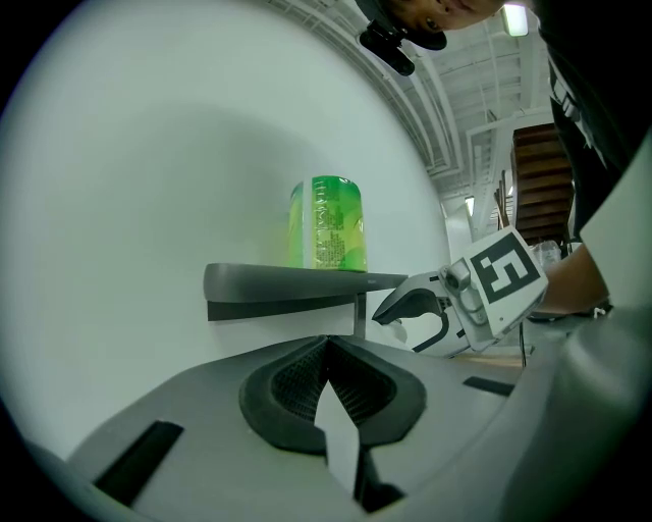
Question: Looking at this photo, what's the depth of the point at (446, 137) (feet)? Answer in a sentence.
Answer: Its depth is about 4.0 ft.

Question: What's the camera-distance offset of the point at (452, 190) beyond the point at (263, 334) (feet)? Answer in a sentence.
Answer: I'd say 7.8 ft.

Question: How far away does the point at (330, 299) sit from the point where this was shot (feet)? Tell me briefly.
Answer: 0.8 ft or so.

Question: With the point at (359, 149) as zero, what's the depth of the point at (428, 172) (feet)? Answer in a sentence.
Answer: The gap is 5.0 ft.

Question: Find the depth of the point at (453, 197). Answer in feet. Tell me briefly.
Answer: 8.7 ft from the camera.

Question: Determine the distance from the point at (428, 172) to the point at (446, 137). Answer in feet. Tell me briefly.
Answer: Somewhere around 2.3 ft.

